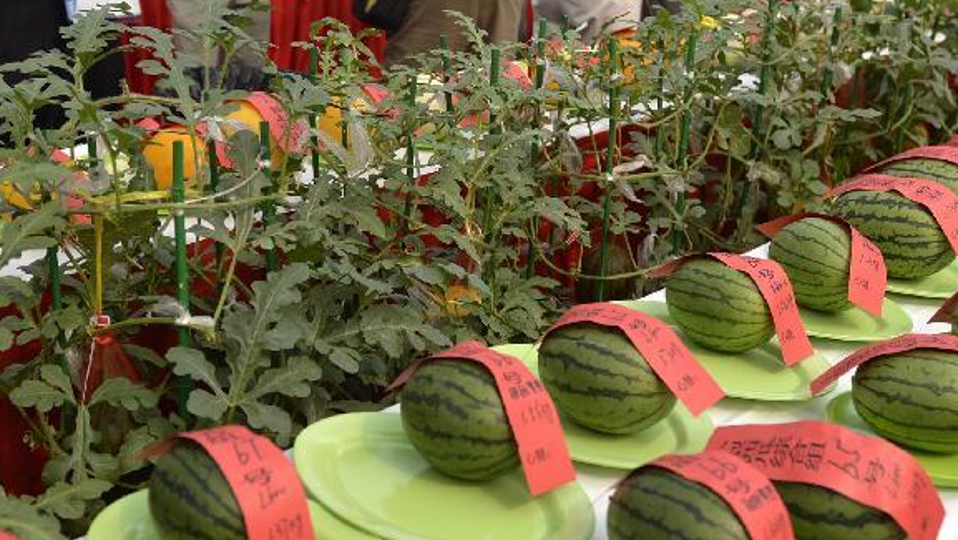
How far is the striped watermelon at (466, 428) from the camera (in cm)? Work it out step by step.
Edge pixels: (458, 357), (458, 480)
True size ≈ 11.0 cm
Size in the image = 480 - 357 = 123 px
Focal length ≈ 1100 px
Distance from the camera = focal length * true size / size in the image = 1100 * 11.0 / 123 = 98.4 cm
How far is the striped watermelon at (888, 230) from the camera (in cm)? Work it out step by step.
Edge pixels: (848, 191), (923, 279)
True size ≈ 15.5 cm
Size in the image = sqrt((923 - 848)^2 + (279 - 191)^2) = 116 px
Distance from the camera = focal length * true size / size in the image = 1100 * 15.5 / 116 = 147.0 cm
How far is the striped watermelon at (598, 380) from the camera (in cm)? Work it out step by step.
Edge pixels: (541, 379), (662, 380)
True size ≈ 11.8 cm
Size in the image = sqrt((662 - 541)^2 + (380 - 379)^2) = 121 px
Distance from the camera = focal length * true size / size in the image = 1100 * 11.8 / 121 = 107.3 cm
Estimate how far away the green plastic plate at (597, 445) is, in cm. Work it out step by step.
Edge pixels: (498, 346), (713, 428)
True size ≈ 23.1 cm
Size in the image = sqrt((713 - 498)^2 + (428 - 346)^2) = 230 px
Distance from the camera = focal length * true size / size in the image = 1100 * 23.1 / 230 = 110.5 cm
